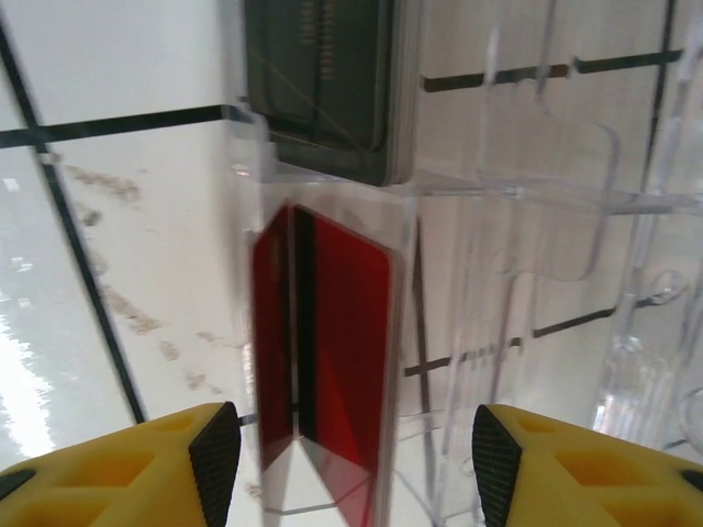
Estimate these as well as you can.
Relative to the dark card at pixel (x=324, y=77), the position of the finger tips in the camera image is lower.
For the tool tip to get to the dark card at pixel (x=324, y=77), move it 1 centimetre to the left, 7 centimetres up and 3 centimetres forward.
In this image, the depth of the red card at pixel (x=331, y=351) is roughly 12 centimetres.
